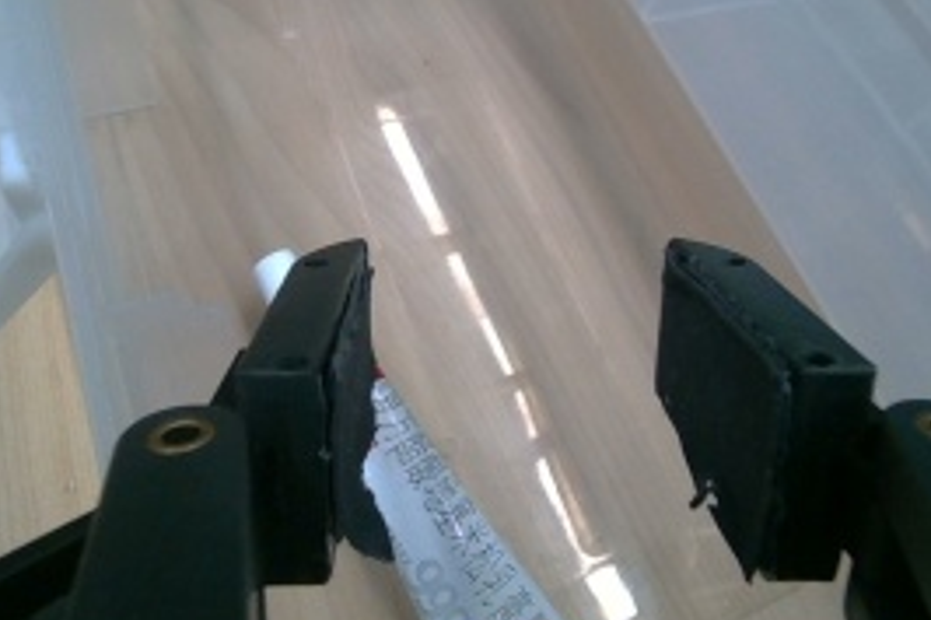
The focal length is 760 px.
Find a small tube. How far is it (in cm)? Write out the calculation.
Location: (456, 544)
Opposite edges: (404, 578), (483, 520)
Apparent size = sqrt((483 - 404)^2 + (578 - 520)^2) = 98 px
Actual size: about 2.4 cm
Depth = focal length * actual size / apparent size = 760 * 2.4 / 98 = 18.6 cm
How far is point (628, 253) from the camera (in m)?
0.262
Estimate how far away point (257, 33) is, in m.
0.279
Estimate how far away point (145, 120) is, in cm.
25.3
